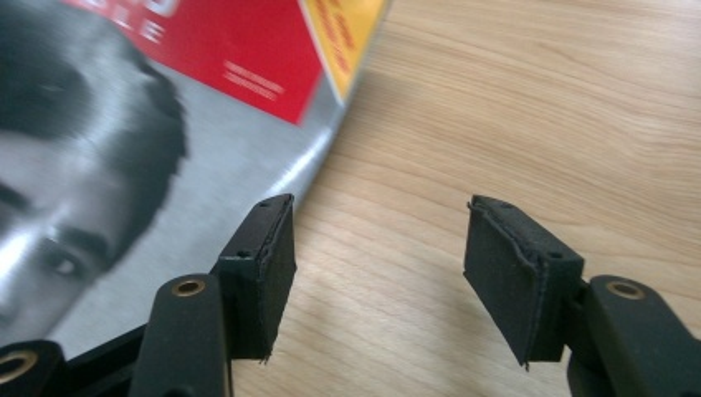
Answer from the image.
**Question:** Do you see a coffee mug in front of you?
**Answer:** No, I don't see a coffee mug.

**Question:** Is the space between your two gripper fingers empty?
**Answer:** Yes, it's empty.

**Question:** What distance separates the spot at (549, 278) from the camera?
**Answer:** 6.6 centimeters

**Question:** What's the as-the-crow-flies distance from the spot at (549, 278) to the magazine at (164, 166)?
**Answer:** 13.7 centimeters

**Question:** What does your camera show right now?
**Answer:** My two black gripper fingers are open above a light wood-grain surface, with a glossy printed item showing a grayscale face and red and yellow areas lying at the left.

